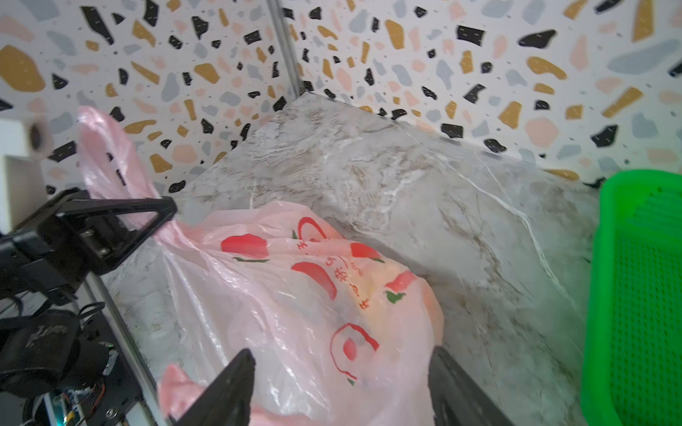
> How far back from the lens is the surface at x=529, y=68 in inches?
roughly 17.5 inches
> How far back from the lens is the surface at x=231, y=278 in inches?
roughly 10.3 inches
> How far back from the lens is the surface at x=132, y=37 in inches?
roughly 20.9 inches
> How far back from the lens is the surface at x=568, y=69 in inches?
roughly 16.2 inches
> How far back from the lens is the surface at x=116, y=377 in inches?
roughly 15.9 inches
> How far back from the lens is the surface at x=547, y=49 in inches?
roughly 16.3 inches
